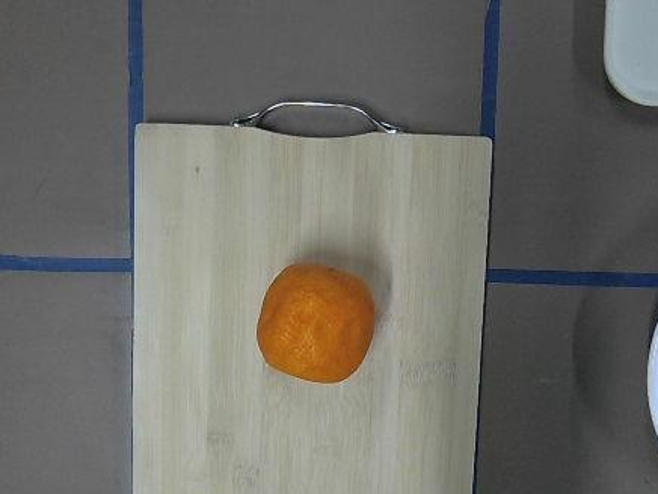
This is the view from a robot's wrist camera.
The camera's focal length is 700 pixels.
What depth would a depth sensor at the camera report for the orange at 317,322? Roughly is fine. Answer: About 415 millimeters.
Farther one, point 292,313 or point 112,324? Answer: Point 112,324.
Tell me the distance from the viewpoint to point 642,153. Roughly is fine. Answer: About 464 millimeters.
